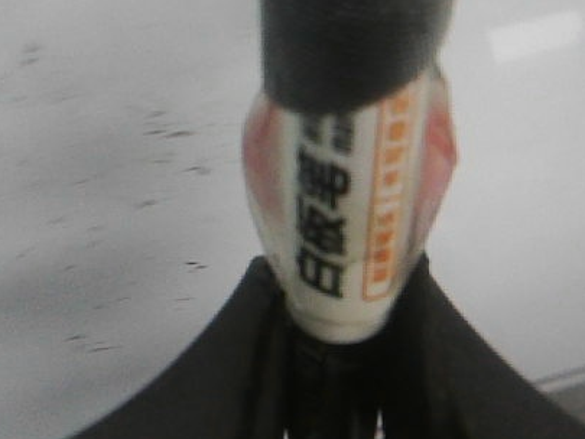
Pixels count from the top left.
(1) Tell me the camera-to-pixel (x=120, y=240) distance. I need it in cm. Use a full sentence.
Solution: The distance from the camera to pixel (x=120, y=240) is 26.0 centimetres.
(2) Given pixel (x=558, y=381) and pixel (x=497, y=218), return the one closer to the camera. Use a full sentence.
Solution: Of pixel (x=558, y=381) and pixel (x=497, y=218), the shallower in depth is pixel (x=497, y=218).
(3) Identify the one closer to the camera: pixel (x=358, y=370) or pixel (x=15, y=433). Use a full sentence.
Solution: In the comparison between pixel (x=358, y=370) and pixel (x=15, y=433), the closer to the camera is pixel (x=358, y=370).
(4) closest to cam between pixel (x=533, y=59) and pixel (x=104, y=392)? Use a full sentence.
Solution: Between pixel (x=533, y=59) and pixel (x=104, y=392), the one more in the foreground is pixel (x=533, y=59).
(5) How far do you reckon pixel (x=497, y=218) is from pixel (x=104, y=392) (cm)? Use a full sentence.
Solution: The actual distance between pixel (x=497, y=218) and pixel (x=104, y=392) is close to 18.6 centimetres.
